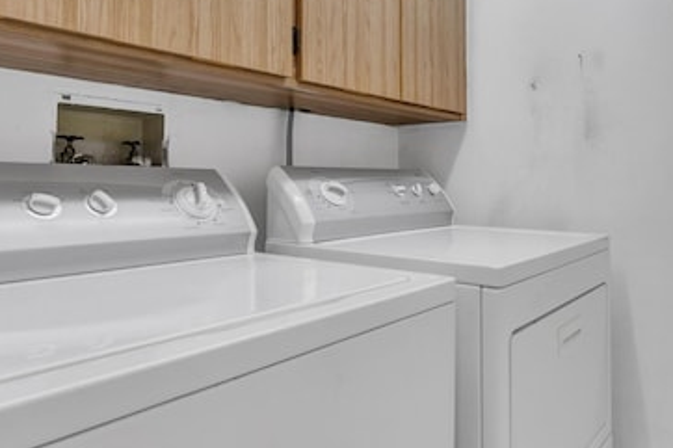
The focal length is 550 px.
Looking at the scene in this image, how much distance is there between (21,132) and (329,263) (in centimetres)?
71

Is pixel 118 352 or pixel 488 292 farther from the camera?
pixel 488 292

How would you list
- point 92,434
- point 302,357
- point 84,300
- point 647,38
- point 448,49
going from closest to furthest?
point 92,434 → point 302,357 → point 84,300 → point 647,38 → point 448,49

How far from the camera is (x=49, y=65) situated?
48.9 inches

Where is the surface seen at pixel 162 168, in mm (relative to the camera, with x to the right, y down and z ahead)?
(-388, -133, 1348)

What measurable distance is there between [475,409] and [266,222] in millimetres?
828

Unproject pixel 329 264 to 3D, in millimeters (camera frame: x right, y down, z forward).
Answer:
(-6, 82, 1158)

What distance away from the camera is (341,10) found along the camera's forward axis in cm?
142

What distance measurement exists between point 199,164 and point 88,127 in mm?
281

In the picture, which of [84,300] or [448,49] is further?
[448,49]

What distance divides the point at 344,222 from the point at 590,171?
849 millimetres

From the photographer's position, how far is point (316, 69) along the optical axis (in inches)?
54.0

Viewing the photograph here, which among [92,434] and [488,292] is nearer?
[92,434]

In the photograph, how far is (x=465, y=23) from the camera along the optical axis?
195 cm

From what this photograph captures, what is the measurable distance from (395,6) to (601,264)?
971mm

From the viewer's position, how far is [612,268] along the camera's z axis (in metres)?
1.66

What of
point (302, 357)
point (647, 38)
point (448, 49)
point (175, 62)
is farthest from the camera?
point (448, 49)

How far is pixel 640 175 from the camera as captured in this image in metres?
1.58

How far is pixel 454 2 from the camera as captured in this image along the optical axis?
1.88 meters

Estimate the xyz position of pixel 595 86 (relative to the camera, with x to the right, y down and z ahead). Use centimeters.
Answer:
(85, -45, 165)

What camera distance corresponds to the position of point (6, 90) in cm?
126

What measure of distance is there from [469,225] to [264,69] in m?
1.02

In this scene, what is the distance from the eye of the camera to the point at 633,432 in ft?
5.39
